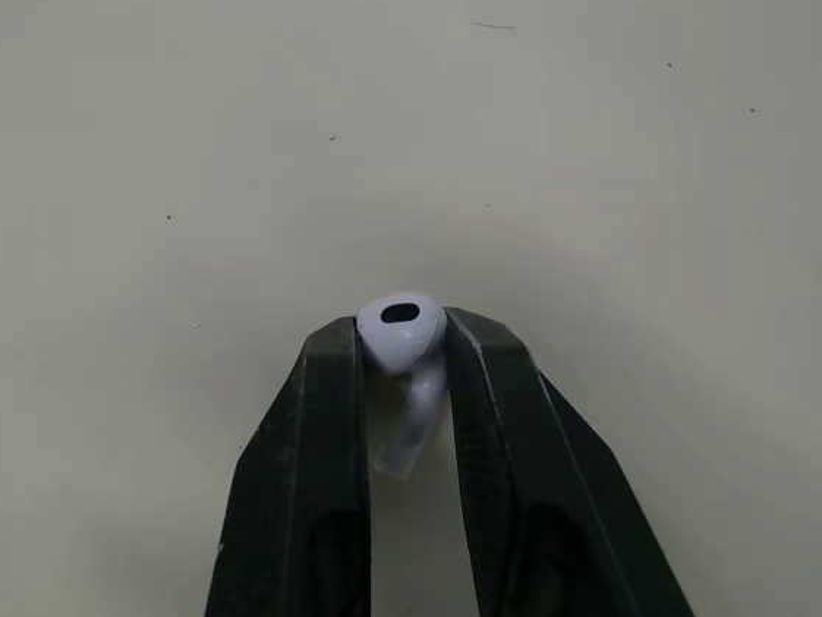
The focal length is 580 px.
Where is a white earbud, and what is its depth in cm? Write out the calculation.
Position in the image: (403, 327)
Edges: (398, 295), (420, 454)
Size in the image = √((420 − 398)² + (454 − 295)²) = 161 px
Physical size ≈ 2.6 cm
Depth = focal length × physical size ÷ size in the image = 580 × 2.6 ÷ 161 = 9.4 cm
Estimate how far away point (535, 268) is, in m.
0.10
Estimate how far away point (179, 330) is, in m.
0.10
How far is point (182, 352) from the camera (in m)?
0.10
